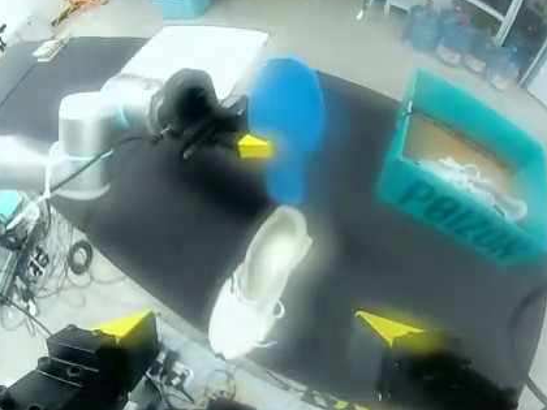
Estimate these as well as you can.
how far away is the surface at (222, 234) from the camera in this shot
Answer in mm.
Its depth is about 544 millimetres.
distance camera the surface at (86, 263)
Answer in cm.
It's 130.0 centimetres away.
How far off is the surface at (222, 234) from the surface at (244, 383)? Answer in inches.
Roughly 31.6 inches in a straight line.
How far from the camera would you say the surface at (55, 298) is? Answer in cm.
122.0 centimetres or so.
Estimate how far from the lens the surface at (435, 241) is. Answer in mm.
Looks like 516 millimetres.
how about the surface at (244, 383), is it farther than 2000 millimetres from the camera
No
